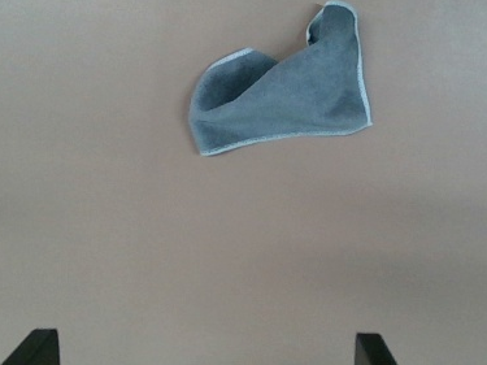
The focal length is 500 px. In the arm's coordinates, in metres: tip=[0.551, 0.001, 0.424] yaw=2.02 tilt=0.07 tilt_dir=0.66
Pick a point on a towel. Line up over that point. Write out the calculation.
Towel: at (251, 99)
Where the gripper would land: (226, 146)
Gap right in the picture: about 0.027 m
Gap up in the picture: about 0.056 m
Picture right, in the arm's axes = (cos(yaw), sin(yaw)) = (cos(2.02), sin(2.02)) = (-0.434, 0.901)
Picture up, in the arm's axes = (-sin(yaw), cos(yaw)) = (-0.901, -0.434)
Move = gap right * picture right + gap up * picture up = 0.027 * (-0.434, 0.901) + 0.056 * (-0.901, -0.434) = (-0.062, 0.000) m
New position = tip + move = (0.551, 0.001) + (-0.062, 0.000) = (0.489, 0.001) m
Distance to move = sqrt((-0.062)^2 + 0.000^2) = 0.062 m
Lined up before moving (within 0.02 m)? 0.062 >= 0.02, so no
